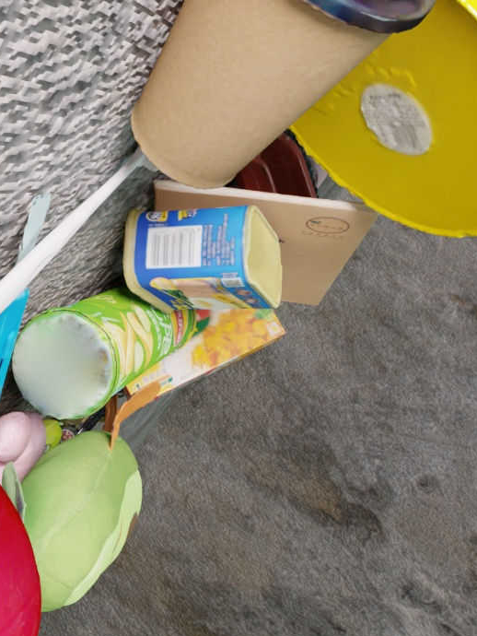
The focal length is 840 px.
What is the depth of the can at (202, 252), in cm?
57.5
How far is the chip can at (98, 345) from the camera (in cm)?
61.7
